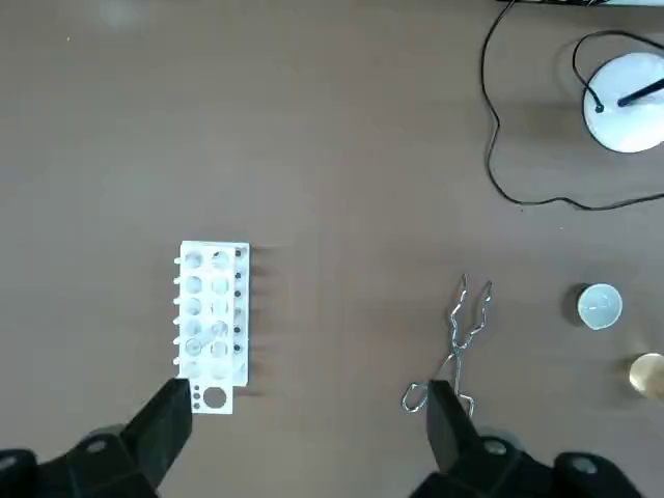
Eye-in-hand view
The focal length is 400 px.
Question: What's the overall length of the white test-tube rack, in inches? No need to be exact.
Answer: It's about 9 in long.

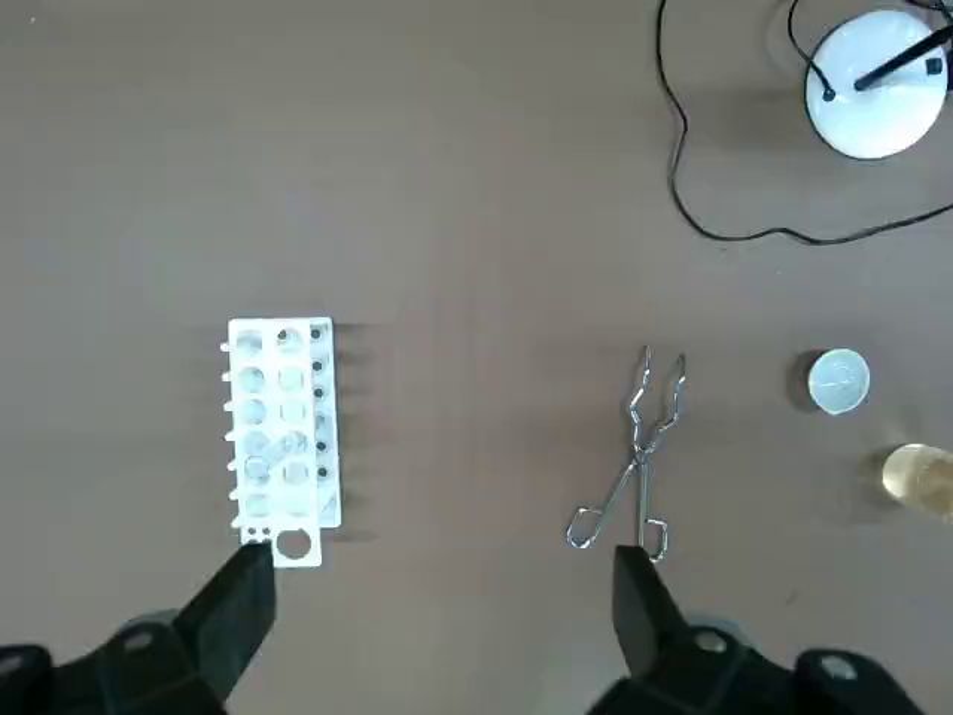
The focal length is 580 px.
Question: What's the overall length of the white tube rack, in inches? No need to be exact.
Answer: It's about 9 in long.

